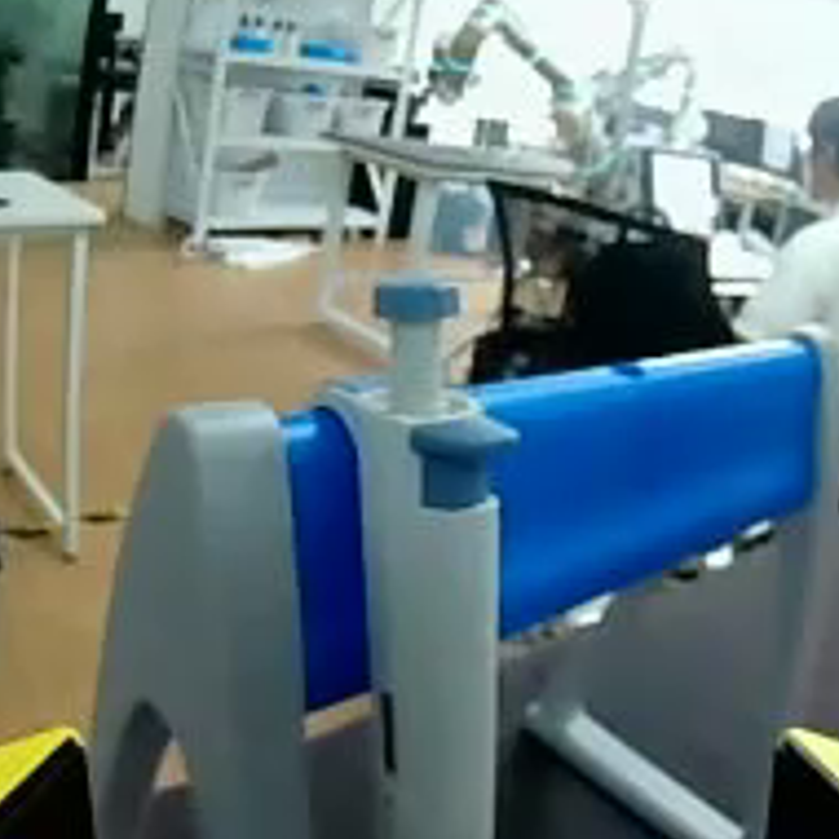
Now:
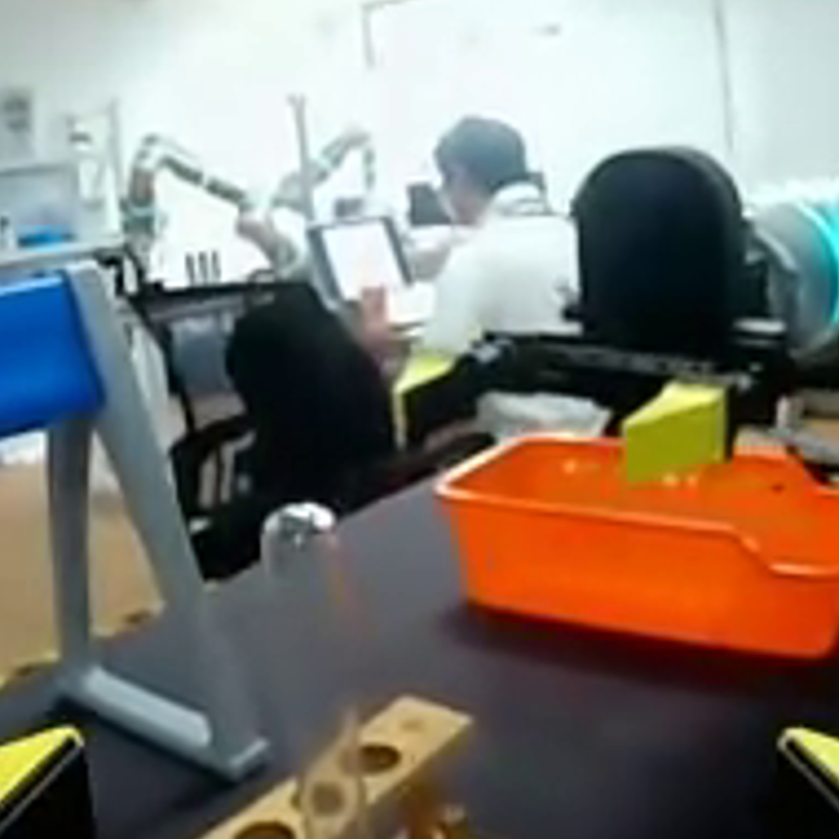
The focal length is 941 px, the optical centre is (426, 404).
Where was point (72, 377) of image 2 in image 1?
[794, 467]
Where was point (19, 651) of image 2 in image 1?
hidden
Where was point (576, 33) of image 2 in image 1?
out of view
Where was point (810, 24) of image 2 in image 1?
out of view
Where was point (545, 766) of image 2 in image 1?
out of view
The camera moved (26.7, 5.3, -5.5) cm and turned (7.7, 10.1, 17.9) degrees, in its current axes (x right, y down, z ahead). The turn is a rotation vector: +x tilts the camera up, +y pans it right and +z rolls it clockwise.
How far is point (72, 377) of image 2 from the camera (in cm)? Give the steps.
In image 1: (794, 467)
Lens distortion: too large to triangulate
Depth by eye ≈ 43.7 cm
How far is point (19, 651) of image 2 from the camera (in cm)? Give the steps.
In image 1: hidden, so can't triangulate
Depth by eye ≈ 228.4 cm
